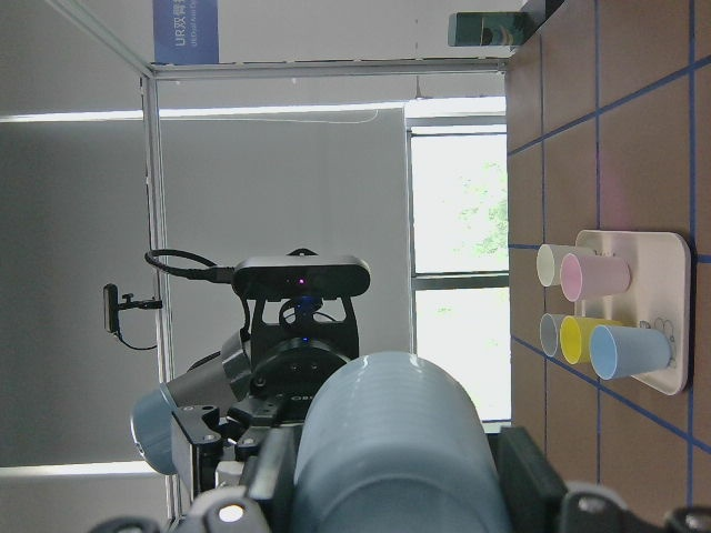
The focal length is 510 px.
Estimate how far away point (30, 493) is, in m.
2.492
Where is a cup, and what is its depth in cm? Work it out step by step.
Position in the image: (623, 352)
Opposite edges: (631, 328), (631, 374)
Span in the image = 374 − 328 = 46 px
Actual span ≈ 6.3 cm
Distance = focal length × actual span ÷ span in the image = 510 × 6.3 ÷ 46 = 69.8 cm
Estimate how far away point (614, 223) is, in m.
0.835
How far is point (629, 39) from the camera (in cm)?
76.7
